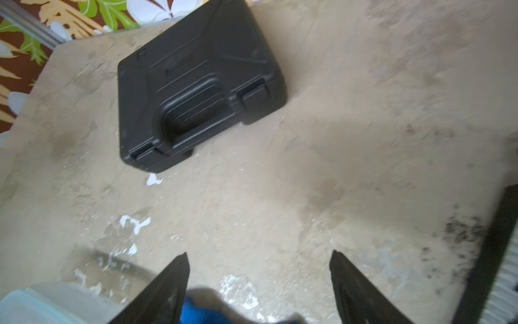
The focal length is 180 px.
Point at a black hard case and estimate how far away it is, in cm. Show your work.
Location: (202, 80)
Edge pixels: (119, 121), (266, 42)
Apparent size = √((266 - 119)² + (121 - 42)²) = 167 px
Actual size ≈ 22.3 cm
Distance = focal length × actual size / apparent size = 180 × 22.3 / 167 = 24.0 cm
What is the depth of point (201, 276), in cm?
22.6
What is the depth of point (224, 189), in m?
0.250
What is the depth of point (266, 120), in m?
0.261
